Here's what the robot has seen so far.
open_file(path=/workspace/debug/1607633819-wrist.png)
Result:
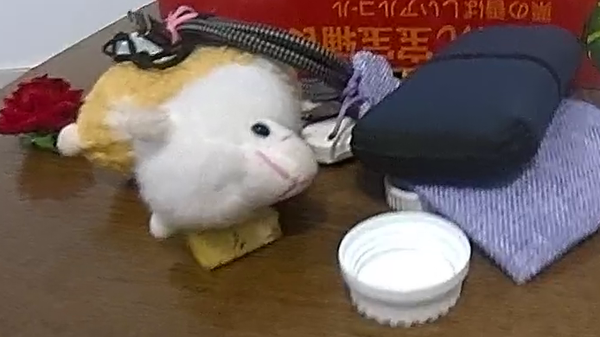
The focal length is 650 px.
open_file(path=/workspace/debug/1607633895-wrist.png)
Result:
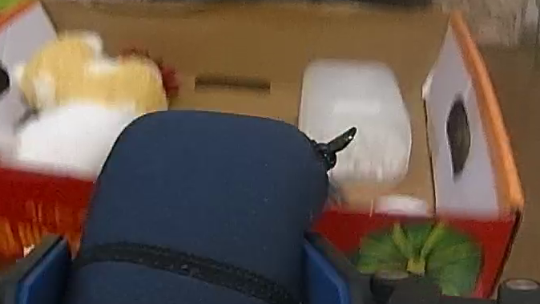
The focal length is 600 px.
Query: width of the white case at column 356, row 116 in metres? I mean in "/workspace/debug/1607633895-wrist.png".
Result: ~0.067 m
